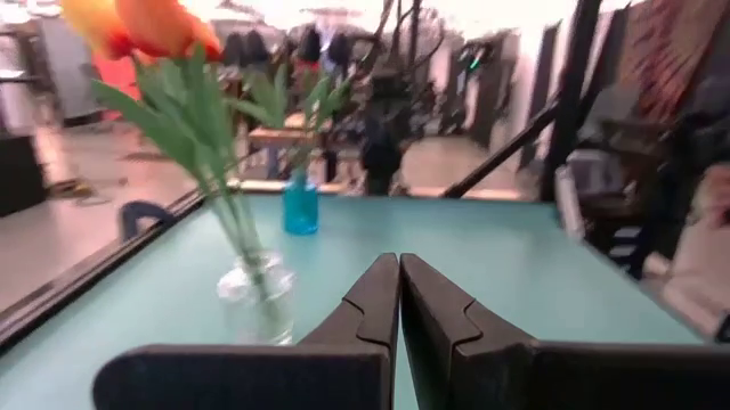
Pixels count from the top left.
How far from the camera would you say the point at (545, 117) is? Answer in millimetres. 717 mm
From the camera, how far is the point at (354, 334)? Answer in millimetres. 61 mm
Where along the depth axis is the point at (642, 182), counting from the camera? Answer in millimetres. 791 mm
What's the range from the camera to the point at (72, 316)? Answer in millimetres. 412 mm
